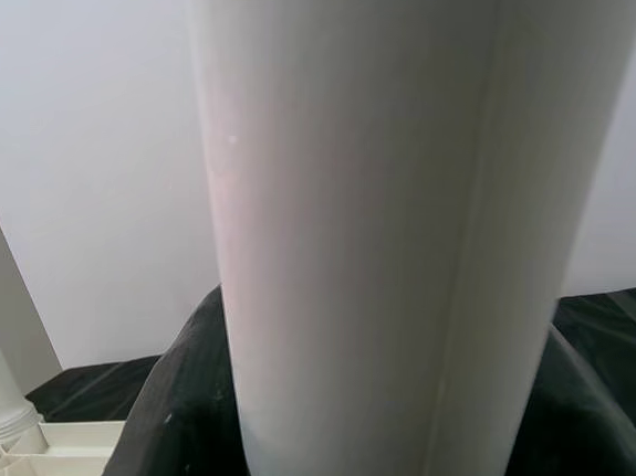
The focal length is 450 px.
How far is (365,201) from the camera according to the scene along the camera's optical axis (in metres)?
0.052

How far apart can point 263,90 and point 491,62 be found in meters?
0.025

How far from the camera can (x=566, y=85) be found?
50 millimetres

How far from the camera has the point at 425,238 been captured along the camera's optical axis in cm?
5.3

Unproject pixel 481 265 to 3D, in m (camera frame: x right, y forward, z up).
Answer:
(0.020, 0.055, -0.003)

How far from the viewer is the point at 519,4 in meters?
0.045

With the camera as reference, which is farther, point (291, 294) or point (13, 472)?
point (13, 472)

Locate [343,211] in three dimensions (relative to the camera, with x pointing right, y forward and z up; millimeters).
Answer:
(3, 53, 3)

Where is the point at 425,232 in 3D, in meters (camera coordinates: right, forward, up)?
(0.013, 0.053, 0.001)

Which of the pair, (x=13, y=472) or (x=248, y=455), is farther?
(x=13, y=472)

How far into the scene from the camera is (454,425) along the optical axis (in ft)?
0.207

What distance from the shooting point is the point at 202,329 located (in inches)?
2.67

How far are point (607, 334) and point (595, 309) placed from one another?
0.151ft

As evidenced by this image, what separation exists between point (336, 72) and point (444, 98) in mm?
12

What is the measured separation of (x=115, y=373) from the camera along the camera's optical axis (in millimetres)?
680

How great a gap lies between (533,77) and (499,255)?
0.021 metres

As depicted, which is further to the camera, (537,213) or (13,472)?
(13,472)

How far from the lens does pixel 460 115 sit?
48mm

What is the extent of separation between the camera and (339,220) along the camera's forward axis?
0.174ft

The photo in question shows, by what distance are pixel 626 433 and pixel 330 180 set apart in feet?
0.176
